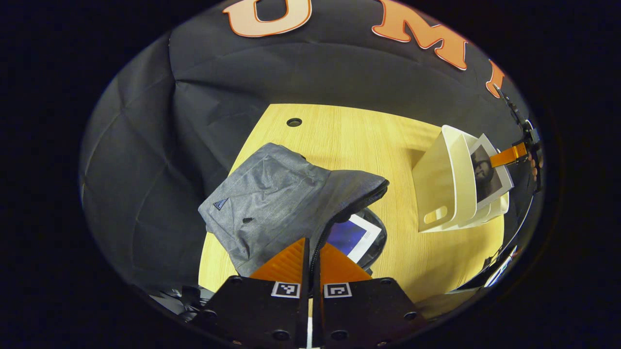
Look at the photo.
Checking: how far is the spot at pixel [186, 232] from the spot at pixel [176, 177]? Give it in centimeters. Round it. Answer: 32
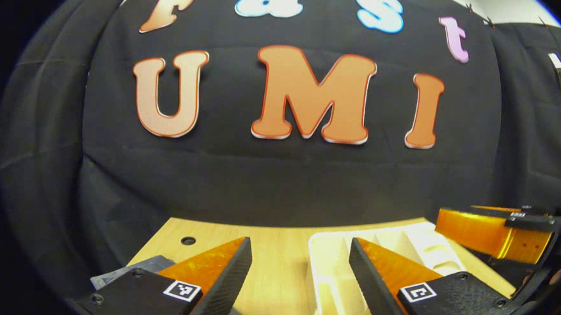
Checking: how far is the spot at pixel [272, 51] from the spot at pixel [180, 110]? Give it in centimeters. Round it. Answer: 36
